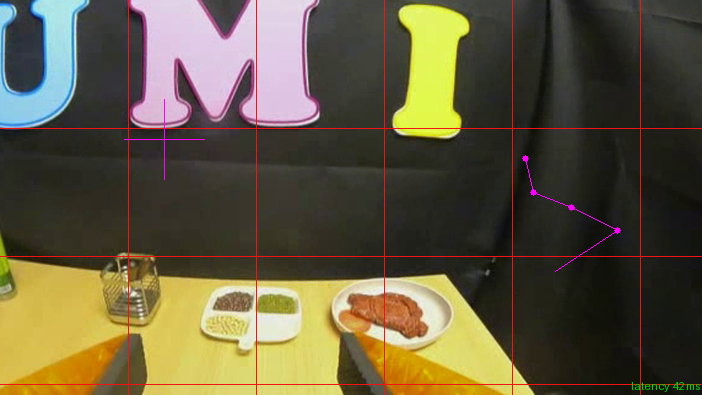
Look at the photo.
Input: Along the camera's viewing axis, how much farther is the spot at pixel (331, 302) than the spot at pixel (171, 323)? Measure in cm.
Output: 12.5cm
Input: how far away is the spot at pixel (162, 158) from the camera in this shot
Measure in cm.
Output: 71.9cm
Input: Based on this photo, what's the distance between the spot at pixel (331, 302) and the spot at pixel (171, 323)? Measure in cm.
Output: 28.4cm
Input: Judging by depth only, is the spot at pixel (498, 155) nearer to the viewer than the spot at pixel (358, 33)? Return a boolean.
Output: false
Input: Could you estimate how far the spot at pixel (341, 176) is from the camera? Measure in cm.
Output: 81.7cm
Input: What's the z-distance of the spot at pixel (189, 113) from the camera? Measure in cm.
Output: 70.0cm
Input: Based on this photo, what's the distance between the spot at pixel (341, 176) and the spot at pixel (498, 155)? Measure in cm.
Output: 38.6cm
